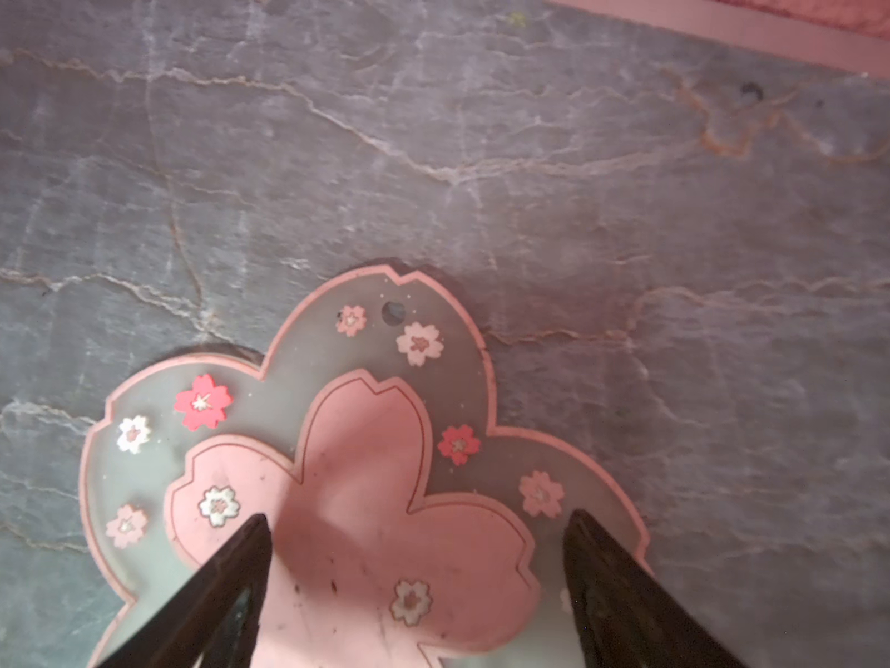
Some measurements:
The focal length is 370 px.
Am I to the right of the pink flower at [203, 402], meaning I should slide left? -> Yes
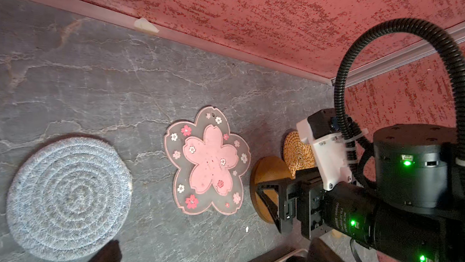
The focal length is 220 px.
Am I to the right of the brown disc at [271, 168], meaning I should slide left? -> No
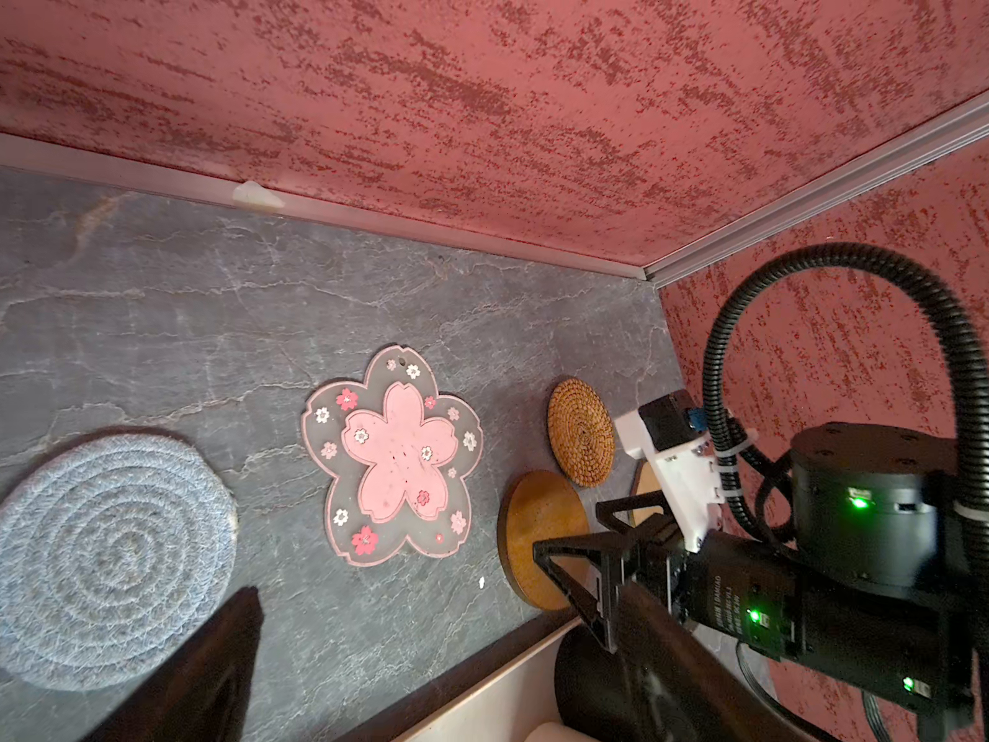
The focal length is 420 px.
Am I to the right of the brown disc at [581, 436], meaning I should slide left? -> No
